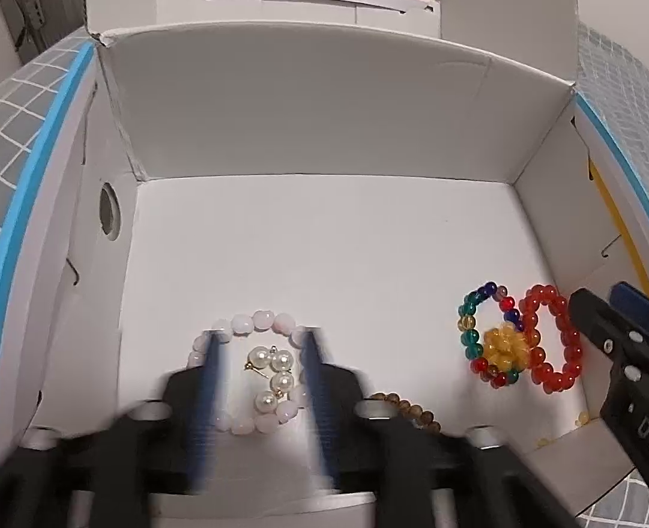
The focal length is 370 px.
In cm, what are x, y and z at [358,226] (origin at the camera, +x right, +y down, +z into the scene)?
(2.4, -2.6, 25.5)

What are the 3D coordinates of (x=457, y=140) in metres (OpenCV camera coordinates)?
(0.104, -0.092, 0.259)

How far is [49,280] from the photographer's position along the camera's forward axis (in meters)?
0.10

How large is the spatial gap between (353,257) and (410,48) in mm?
137

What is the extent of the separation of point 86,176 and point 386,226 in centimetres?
19.3

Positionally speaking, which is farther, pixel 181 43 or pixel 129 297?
pixel 129 297

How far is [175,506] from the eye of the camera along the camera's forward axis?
0.15 meters

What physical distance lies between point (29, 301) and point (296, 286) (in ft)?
0.51

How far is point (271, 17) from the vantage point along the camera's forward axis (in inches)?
13.38

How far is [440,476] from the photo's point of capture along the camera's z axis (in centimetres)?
6.9

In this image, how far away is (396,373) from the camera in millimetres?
209

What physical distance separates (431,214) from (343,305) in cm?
10.7

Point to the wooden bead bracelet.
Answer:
(407, 408)

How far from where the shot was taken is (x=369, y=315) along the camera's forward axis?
0.22 metres

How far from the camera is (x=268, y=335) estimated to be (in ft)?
0.67

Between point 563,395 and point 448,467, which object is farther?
point 563,395

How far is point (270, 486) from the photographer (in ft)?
0.55

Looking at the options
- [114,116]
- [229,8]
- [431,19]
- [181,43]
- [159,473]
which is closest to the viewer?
[159,473]
